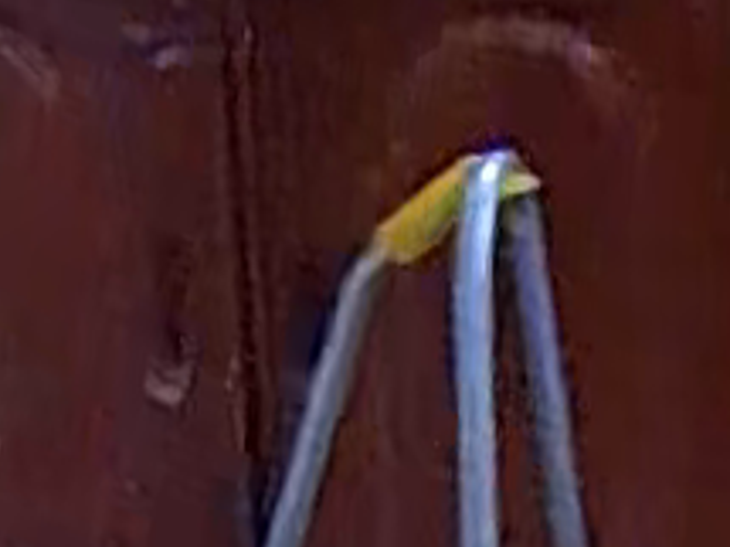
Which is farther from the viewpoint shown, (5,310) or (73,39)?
(5,310)

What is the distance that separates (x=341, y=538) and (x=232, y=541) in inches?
2.56

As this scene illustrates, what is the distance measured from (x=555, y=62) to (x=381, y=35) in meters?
0.178

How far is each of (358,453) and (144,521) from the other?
15.9 cm

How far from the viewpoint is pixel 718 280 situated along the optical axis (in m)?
1.345

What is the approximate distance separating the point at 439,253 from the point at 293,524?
0.261 metres

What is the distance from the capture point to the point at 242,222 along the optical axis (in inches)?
49.93

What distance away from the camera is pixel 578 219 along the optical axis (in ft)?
4.474

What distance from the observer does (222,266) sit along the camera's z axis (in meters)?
1.286

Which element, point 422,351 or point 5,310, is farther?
point 5,310

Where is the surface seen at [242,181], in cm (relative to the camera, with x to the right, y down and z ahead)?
(-6.7, -5.0, 125.3)

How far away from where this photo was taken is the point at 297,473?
133.6cm

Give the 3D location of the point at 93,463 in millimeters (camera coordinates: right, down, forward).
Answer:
(-163, 114, 1387)

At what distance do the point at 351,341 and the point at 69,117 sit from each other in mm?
200

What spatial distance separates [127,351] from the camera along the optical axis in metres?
1.348

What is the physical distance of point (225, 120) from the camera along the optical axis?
1.232m

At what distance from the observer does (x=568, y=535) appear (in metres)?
1.281

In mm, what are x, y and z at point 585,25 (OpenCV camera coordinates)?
(120, -135, 1252)

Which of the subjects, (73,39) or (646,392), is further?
(646,392)

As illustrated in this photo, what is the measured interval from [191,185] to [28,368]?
19.0 cm

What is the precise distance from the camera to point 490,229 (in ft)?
3.701
